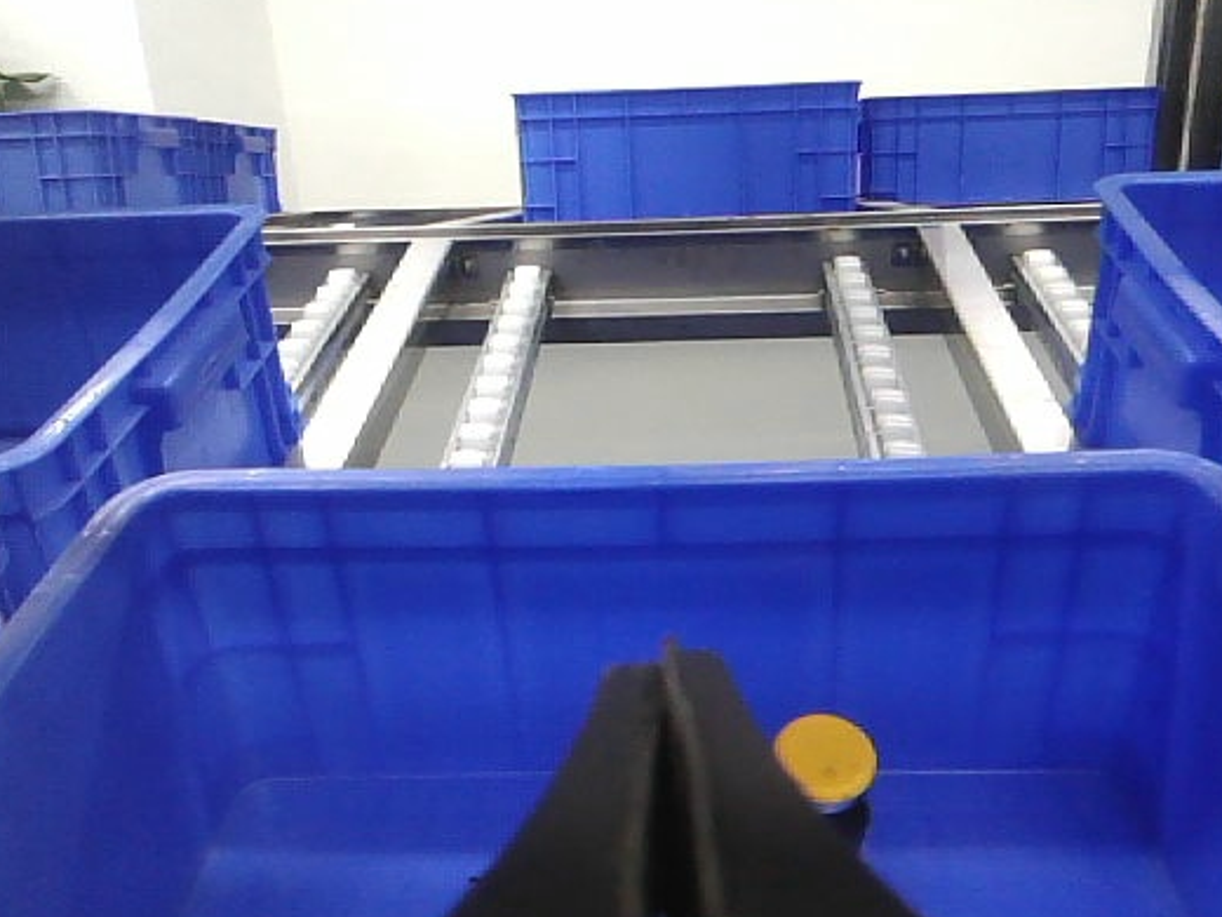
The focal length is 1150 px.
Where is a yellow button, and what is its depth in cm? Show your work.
Pixel: (823, 751)
Opposite edges: (792, 721), (863, 792)
Span in the image = sqrt((863 - 792)^2 + (792 - 721)^2) = 100 px
Real span: about 3.7 cm
Distance = focal length * real span / span in the image = 1150 * 3.7 / 100 = 42.5 cm
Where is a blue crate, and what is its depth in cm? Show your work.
Pixel: (682, 151)
Opposite edges: (522, 159), (856, 146)
Span in the image = sqrt((856 - 522)^2 + (159 - 146)^2) = 334 px
Real span: about 42.2 cm
Distance = focal length * real span / span in the image = 1150 * 42.2 / 334 = 145.3 cm
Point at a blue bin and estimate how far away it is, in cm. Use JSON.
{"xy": [243, 748], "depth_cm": 52.1}
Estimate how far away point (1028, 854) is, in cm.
48.6
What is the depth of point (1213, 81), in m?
1.76
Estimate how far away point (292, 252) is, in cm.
112.0
